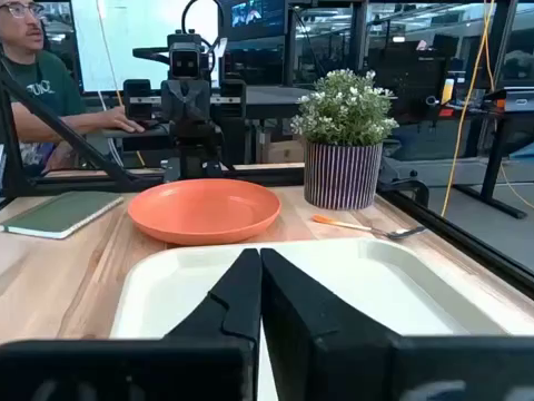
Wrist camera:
The plant pot at [340, 166] — how wide is it in reality (millimetres)? Format: JSON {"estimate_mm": 134}
closest to cam between the tray at [371, 271] and the plant pot at [340, 166]? Format: JSON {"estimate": "tray"}
How distant is the plant pot at [340, 166] from the tray at [371, 271] (millimetres)? Format: JSON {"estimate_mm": 238}
